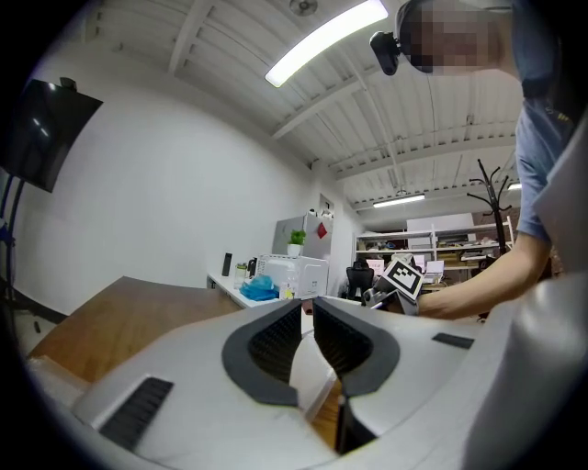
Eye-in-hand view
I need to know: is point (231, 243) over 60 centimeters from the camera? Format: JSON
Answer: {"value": true}
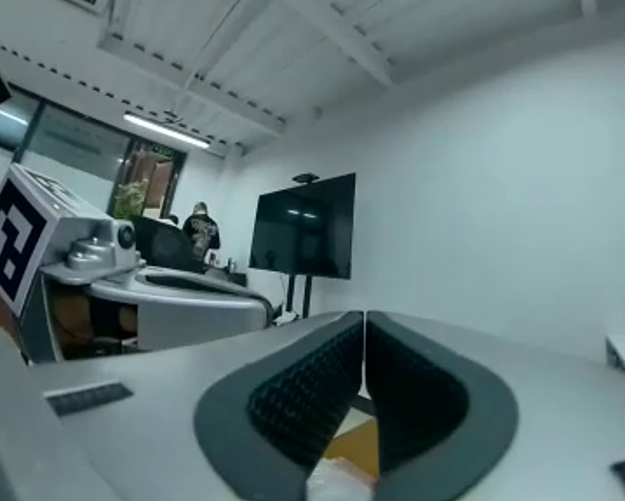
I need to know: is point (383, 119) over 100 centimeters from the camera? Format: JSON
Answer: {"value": true}
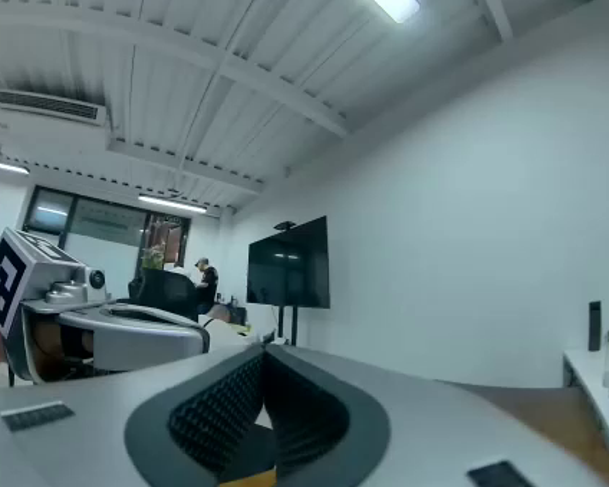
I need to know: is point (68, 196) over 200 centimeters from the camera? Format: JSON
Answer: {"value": true}
